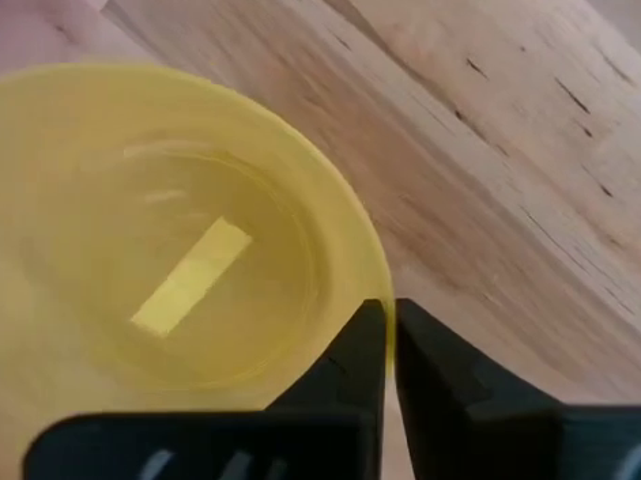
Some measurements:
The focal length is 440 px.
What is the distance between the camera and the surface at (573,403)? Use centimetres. 14.8 centimetres
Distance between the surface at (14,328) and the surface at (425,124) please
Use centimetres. 15.7 centimetres
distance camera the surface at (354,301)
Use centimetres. 14.5 centimetres
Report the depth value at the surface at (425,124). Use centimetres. 13.1 centimetres
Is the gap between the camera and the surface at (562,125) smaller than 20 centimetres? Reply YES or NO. YES
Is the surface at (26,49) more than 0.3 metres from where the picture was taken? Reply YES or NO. NO
